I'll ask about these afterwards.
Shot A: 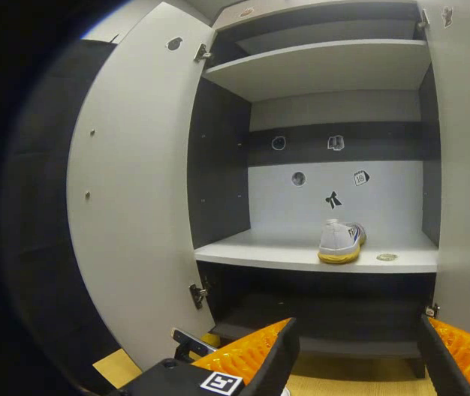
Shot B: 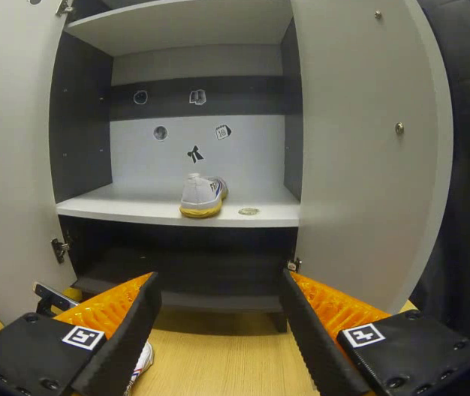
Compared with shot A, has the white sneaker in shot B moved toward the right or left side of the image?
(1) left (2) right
1
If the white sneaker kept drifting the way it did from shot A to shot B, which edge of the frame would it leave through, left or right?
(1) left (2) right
1
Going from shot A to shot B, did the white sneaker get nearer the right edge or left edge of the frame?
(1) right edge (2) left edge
2
